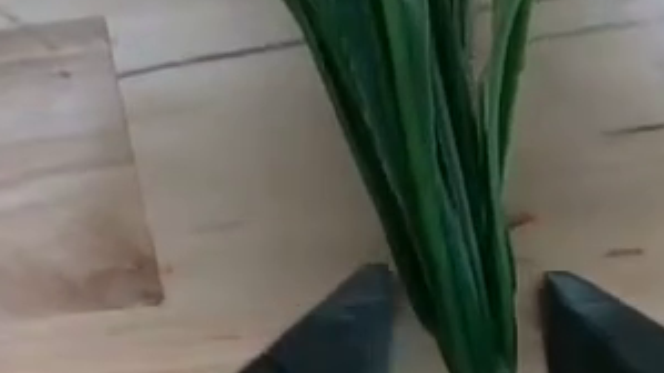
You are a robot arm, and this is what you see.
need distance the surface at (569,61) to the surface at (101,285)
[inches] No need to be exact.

3 inches.

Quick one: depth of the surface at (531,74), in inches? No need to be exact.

3 inches.

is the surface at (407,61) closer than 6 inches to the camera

Yes.

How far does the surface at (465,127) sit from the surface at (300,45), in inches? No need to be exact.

1 inch.

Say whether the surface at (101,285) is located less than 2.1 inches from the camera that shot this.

No.

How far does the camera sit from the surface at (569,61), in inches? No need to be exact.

4 inches.

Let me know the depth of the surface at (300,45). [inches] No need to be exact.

4 inches.

